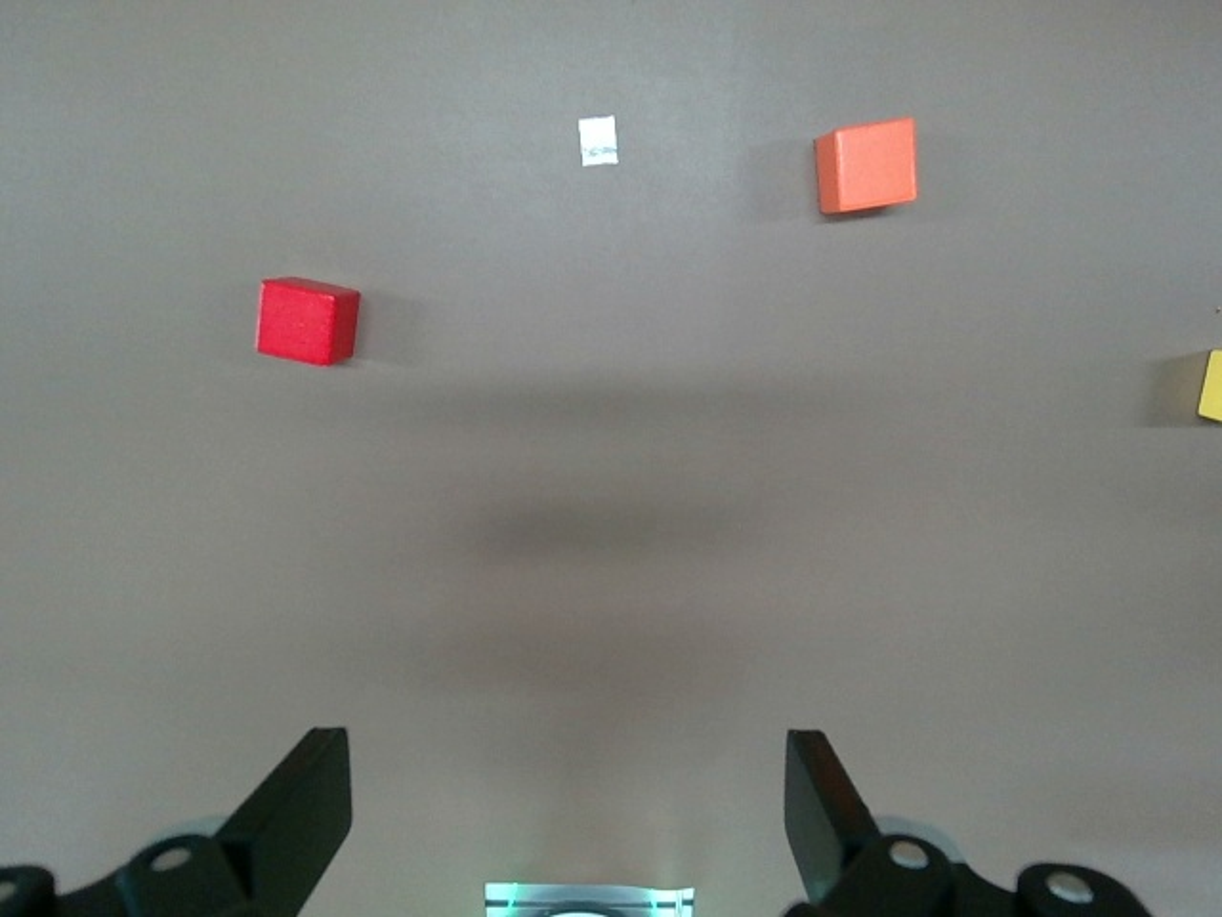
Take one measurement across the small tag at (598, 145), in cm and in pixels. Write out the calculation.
True size ≈ 3.1 cm
Opposite edges: (596, 116), (600, 164)
Size in pixels = sqrt((600 - 596)^2 + (164 - 116)^2) = 48 px
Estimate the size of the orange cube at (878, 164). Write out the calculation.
True size ≈ 6.3 cm
Opposite edges: (815, 175), (915, 159)
Size in pixels = sqrt((915 - 815)^2 + (175 - 159)^2) = 101 px
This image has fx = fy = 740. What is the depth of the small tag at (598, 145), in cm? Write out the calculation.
Depth = focal length * true size / size in pixels = 740 * 3.1 / 48 = 47.8 cm
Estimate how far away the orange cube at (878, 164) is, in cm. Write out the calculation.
Depth = focal length * true size / size in pixels = 740 * 6.3 / 101 = 46.2 cm
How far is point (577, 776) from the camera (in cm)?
65.5
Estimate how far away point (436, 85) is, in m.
0.489
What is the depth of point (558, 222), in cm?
51.6
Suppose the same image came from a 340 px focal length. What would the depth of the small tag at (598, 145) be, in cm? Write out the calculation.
Depth = focal length * true size / size in pixels = 340 * 3.1 / 48 = 22.0 cm
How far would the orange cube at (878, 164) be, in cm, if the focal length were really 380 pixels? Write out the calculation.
Depth = focal length * true size / size in pixels = 380 * 6.3 / 101 = 23.7 cm
